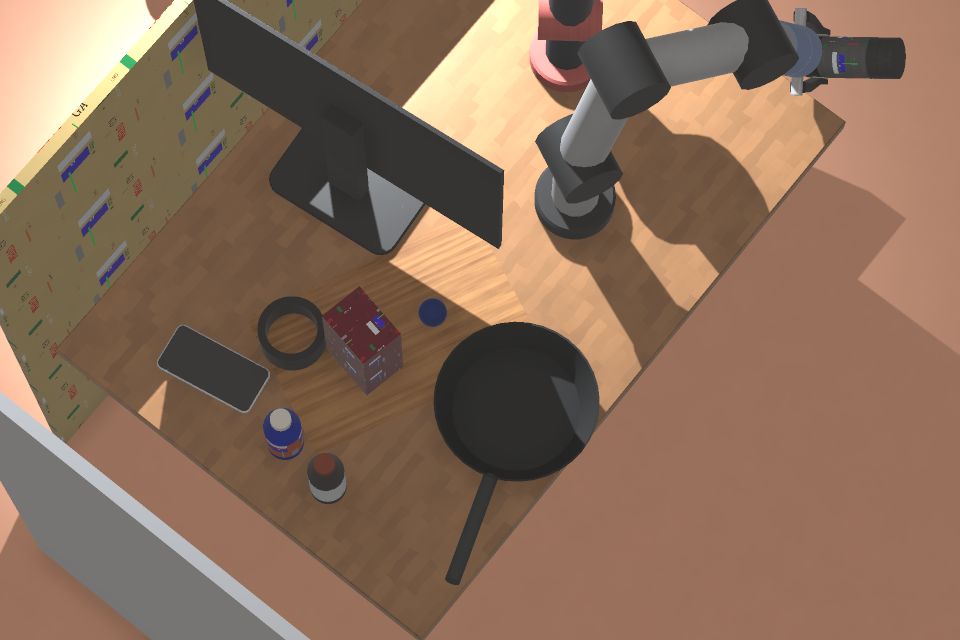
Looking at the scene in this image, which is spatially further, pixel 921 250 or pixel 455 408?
pixel 921 250

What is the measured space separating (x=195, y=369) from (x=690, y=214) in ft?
2.518

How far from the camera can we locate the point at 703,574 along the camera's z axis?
5.178 m

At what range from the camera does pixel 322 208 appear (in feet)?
14.992

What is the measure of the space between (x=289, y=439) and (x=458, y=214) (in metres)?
0.405

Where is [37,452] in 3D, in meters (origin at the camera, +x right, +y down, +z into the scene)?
(-0.595, 0.178, 4.143)

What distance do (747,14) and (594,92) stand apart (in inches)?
9.43

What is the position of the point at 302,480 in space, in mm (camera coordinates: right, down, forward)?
(-257, 232, 4456)

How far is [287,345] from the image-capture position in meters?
4.517

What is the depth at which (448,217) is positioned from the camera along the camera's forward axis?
4.475 metres

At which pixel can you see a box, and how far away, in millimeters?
(363, 340), 4348 millimeters

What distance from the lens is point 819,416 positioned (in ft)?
17.260

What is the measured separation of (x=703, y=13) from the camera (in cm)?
548.2

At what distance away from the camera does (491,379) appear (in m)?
4.498

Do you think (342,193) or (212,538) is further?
(212,538)

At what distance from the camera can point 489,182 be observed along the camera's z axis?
422.3cm

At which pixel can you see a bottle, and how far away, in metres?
[326, 478], 4.344 metres

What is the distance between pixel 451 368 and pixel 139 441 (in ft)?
3.103
